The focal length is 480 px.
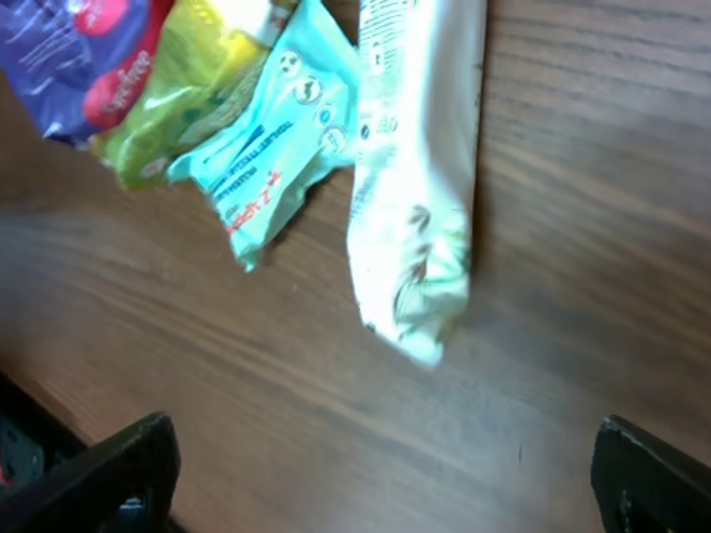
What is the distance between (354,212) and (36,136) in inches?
12.19

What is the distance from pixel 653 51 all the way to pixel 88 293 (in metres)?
0.41

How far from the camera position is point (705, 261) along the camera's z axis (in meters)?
0.18

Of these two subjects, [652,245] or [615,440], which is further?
[652,245]

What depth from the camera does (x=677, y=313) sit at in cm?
19.3

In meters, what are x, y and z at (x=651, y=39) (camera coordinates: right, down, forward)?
(0.115, -0.088, 0.178)

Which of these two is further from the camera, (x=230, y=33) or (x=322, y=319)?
(x=322, y=319)

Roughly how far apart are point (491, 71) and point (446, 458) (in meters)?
0.20

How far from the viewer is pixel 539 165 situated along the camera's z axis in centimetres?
20.8

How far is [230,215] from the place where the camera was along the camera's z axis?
256 millimetres

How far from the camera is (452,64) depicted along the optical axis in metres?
0.19

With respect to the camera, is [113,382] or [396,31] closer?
[396,31]

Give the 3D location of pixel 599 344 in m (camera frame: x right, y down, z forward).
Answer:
(0.111, 0.035, 0.211)

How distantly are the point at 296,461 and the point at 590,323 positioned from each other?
20.7cm

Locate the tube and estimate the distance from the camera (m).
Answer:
[416,178], 0.190 m

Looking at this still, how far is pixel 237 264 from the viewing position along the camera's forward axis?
308 millimetres

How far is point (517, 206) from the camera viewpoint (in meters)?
0.22

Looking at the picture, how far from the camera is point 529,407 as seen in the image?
234mm
